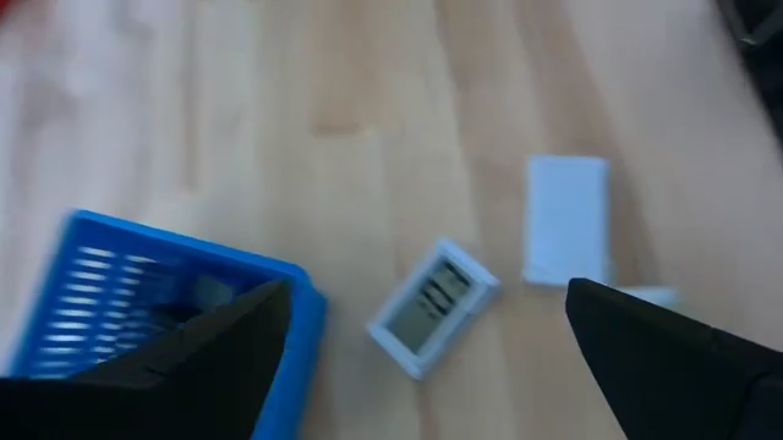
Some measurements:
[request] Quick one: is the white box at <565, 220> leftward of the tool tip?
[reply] No.
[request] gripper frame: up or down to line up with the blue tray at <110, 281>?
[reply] Down.
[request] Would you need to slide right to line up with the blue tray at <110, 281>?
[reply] No.
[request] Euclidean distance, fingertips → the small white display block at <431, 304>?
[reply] 8.6 cm.
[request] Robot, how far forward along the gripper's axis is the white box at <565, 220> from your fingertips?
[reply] 7.5 cm.
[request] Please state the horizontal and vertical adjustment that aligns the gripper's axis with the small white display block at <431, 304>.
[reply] Right by 0.7 cm and down by 4.8 cm.
